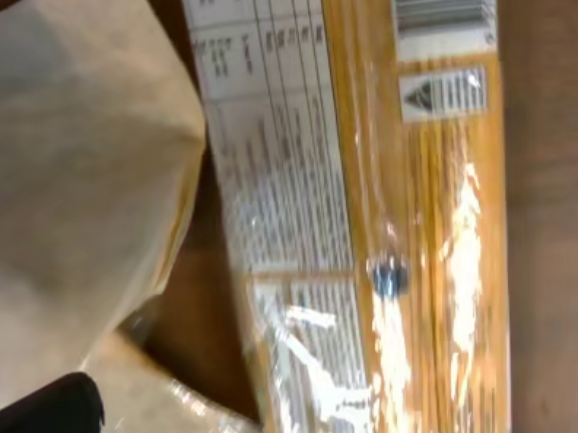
**Question:** Is the point at (329,293) more remote from the camera than the point at (142,343)?
A) Yes B) No
**Answer:** B

**Question:** Is the point at (448,403) more remote from the camera than the point at (459,26)?
A) No B) Yes
**Answer:** B

**Question:** Guess how far the point at (240,315) is from the lens.
A) 5 cm B) 9 cm C) 15 cm D) 25 cm
**Answer:** C

**Question:** Can you tell how far the point at (120,85) is from the camera?
A) 32 cm B) 15 cm
**Answer:** B

**Question:** What's the as-the-crow-flies distance from the point at (120,85) to the point at (240,315)?
A) 14 cm B) 8 cm
**Answer:** B

**Question:** Determine the distance from the point at (448,403) to the point at (329,293).
A) 1 cm B) 11 cm C) 2 cm D) 5 cm
**Answer:** D

**Question:** Estimate how far from the lens the point at (397,430) is.
A) 22 cm B) 33 cm C) 14 cm
**Answer:** C

